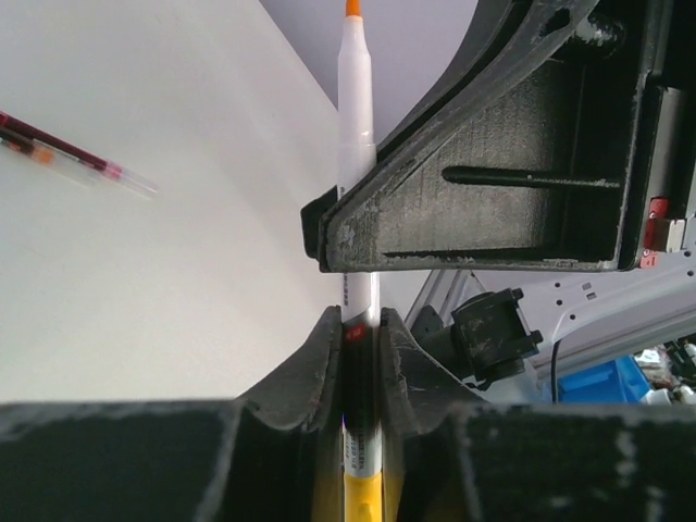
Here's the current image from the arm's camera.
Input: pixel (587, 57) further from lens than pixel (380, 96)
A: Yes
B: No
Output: B
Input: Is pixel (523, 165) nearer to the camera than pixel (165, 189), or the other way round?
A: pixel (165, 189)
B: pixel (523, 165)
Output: B
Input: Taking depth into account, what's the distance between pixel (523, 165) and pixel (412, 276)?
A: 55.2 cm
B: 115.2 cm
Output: A
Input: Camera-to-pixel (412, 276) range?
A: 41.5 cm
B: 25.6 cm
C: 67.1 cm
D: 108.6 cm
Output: C
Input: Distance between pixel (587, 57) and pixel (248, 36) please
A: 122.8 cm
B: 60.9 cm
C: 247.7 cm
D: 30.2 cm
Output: B
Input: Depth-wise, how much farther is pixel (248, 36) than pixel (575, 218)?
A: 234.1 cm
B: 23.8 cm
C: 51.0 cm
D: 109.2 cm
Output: C
